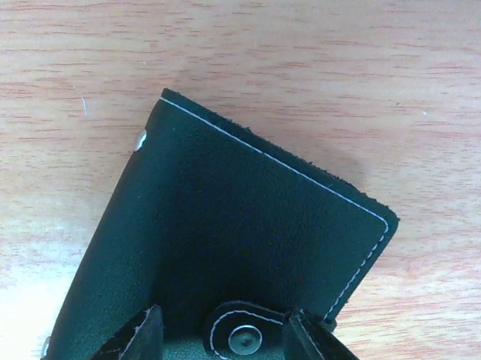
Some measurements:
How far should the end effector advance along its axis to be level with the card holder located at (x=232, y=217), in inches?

0.4in.

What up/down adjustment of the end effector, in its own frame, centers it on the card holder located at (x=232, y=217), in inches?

Up by 1.1in.

